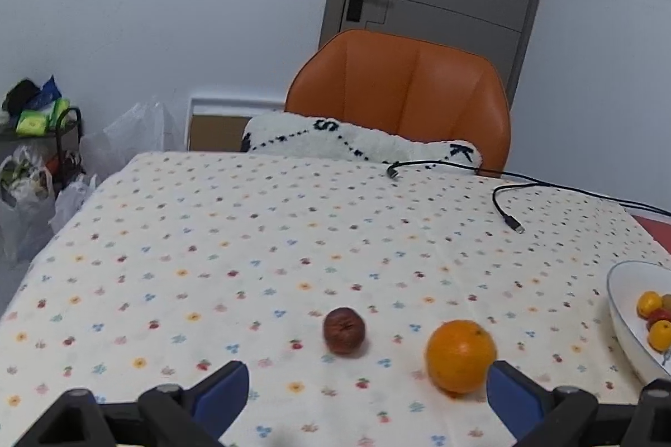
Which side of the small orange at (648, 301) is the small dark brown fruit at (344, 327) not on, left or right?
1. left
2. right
2.
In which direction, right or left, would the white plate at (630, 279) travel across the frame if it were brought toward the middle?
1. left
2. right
1.
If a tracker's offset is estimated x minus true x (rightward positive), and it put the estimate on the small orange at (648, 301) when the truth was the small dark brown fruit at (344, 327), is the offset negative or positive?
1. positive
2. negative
1.
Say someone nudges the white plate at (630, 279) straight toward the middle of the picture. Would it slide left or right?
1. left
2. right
1.
